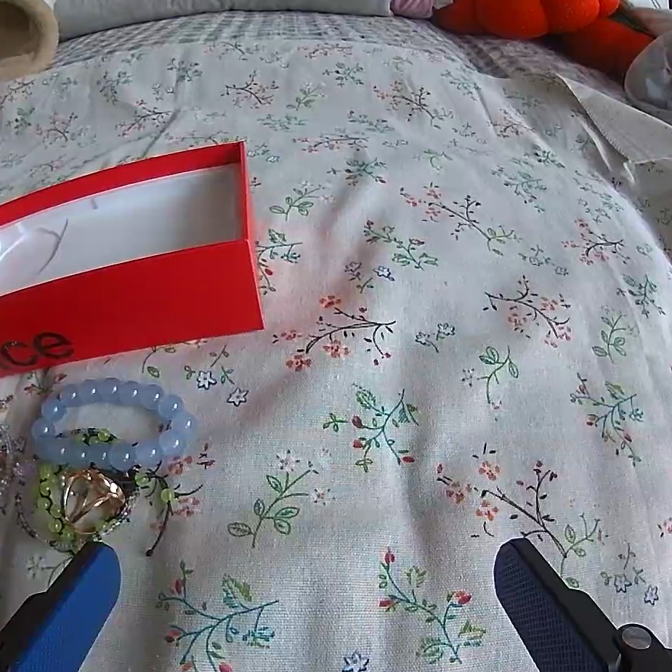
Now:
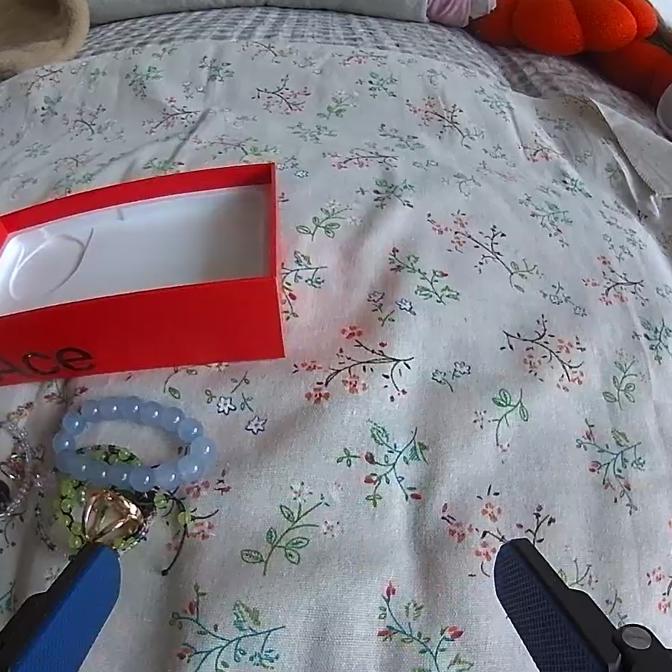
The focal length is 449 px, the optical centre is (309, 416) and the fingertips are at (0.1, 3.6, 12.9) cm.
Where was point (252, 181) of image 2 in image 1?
[222, 161]
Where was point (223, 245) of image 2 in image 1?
[195, 222]
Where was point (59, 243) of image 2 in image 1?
[35, 236]
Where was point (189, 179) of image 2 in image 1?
[159, 164]
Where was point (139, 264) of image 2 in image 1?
[113, 248]
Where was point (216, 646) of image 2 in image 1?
[205, 626]
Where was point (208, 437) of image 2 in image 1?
[189, 412]
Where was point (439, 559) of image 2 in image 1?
[439, 521]
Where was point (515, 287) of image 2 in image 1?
[493, 251]
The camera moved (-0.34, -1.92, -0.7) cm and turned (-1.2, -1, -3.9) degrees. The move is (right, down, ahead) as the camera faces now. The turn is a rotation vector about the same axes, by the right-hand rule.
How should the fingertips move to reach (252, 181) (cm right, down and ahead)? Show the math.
Same point in image 1: (222, 161)
Lens distortion: too large to triangulate
Estimated depth ≈ 22.0 cm
Right of the camera ≈ -3.1 cm
Down from the camera ≈ -12.8 cm
From the fingertips = (right, down, depth) - fingertips = (-3.1, -12.8, 22.0) - (0.1, 3.6, 12.9) = (-3.2, -16.4, 9.1) cm
Would the fingertips close on that exact spot? no
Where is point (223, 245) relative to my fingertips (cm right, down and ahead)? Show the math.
Same point in image 1: (195, 222)
Lens distortion: too large to triangulate
Estimated depth ≈ 20.6 cm
Right of the camera ≈ -4.2 cm
Down from the camera ≈ -8.3 cm
From the fingertips = (right, down, depth) - fingertips = (-4.2, -8.3, 20.6) - (0.1, 3.6, 12.9) = (-4.3, -11.9, 7.7) cm
Would the fingertips close on that exact spot? no
